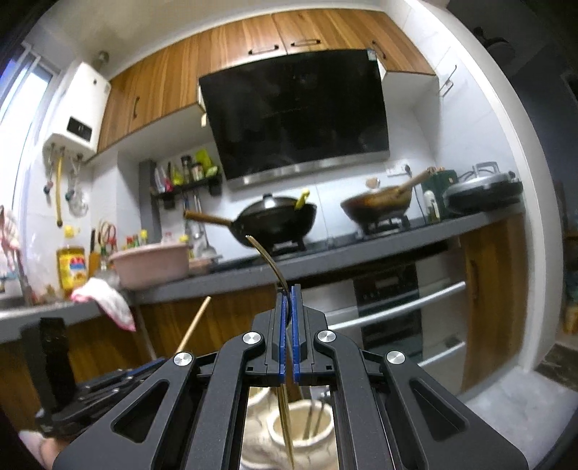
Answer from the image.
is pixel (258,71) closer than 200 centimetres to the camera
Yes

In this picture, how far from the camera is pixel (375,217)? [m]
About 0.814 metres from the camera.

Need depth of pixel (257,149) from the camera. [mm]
Looks like 1040 millimetres.

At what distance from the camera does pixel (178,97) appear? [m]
I'd estimate 0.812 metres.

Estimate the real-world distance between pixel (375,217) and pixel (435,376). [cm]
They're about 64.5 centimetres apart.

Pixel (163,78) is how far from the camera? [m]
0.824 metres from the camera.

